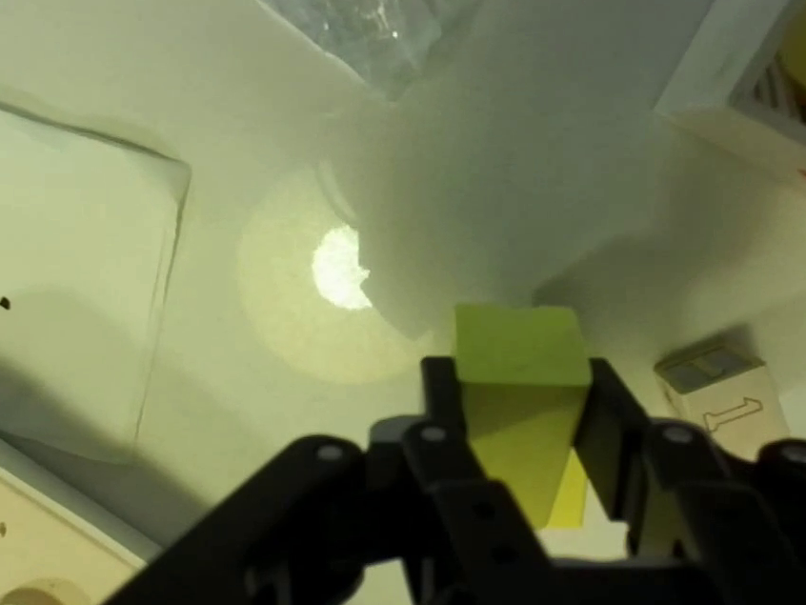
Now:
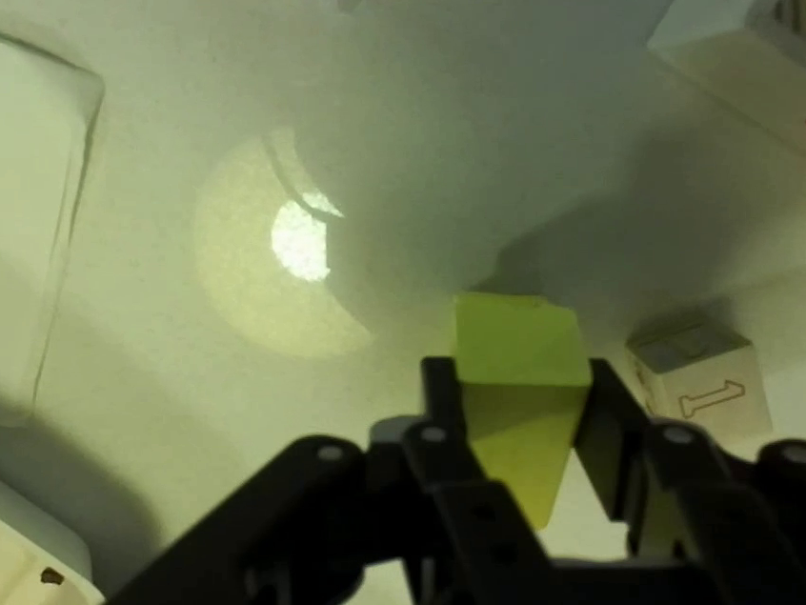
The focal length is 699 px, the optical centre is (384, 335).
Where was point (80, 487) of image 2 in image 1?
[175, 514]
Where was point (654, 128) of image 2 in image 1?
[665, 178]
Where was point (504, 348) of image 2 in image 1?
moved
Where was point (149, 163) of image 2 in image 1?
[229, 233]
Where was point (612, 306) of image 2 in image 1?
[638, 335]
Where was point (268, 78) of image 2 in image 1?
[327, 157]
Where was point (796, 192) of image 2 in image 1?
[800, 227]
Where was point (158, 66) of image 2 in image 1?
[235, 153]
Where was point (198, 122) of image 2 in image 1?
[270, 197]
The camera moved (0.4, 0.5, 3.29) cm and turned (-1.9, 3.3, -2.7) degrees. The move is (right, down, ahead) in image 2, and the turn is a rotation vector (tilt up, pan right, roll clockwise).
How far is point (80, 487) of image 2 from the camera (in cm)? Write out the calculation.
In image 1: (175, 514)
Lens distortion: small
Corrected for the turn = (175, 514) rotated by (1.9, -3.3, 2.7) degrees = (124, 482)
Shift in x = 124 − 80 = 44 px
Pixels from centre = 124 − 384 = -260 px
Depth = (focal length × move right − pixels from centre × move ahead) ÷ shift = (699 × 0.4 − (-260) × 3.29) ÷ 44 = (279.6 − (-855.4)) ÷ 44 = 1135 ÷ 44 = 25.8 cm
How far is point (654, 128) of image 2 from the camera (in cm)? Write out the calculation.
In image 1: (665, 178)
Lens distortion: small
Corrected for the turn = (665, 178) rotated by (1.9, -3.3, 2.7) degrees = (629, 169)
Shift in y = 169 − 128 = 41 px
Pixels from centre = 169 − 335 = -166 px
Depth = (focal length × move down − pixels from centre × move ahead) ÷ shift = (699 × 0.5 − (-166) × 3.29) ÷ 41 = (349.5 − (-546.14)) ÷ 41 = 895.64 ÷ 41 = 21.8 cm
